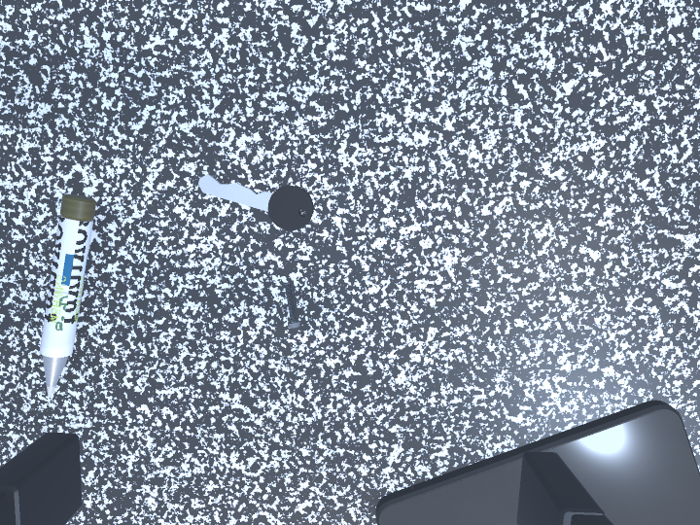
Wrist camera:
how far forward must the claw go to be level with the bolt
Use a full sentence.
The approach depth from the fingertips to the bolt is about 11.3 centimeters.

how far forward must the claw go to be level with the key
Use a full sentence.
The approach depth from the fingertips to the key is about 11.2 centimeters.

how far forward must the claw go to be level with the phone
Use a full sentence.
The approach depth from the fingertips to the phone is about 10.6 centimeters.

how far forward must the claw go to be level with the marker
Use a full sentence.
The approach depth from the fingertips to the marker is about 10.5 centimeters.

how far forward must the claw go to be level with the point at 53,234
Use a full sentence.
The approach depth from the fingertips to the point at 53,234 is about 11.8 centimeters.

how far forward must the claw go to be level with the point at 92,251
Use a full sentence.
The approach depth from the fingertips to the point at 92,251 is about 11.8 centimeters.

